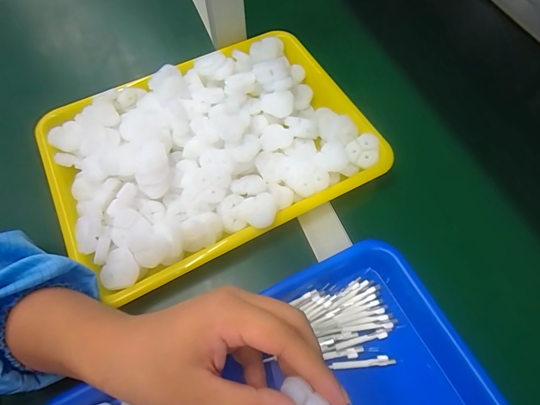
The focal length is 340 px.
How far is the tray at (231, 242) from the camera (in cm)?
36.5
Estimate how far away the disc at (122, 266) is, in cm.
30.2
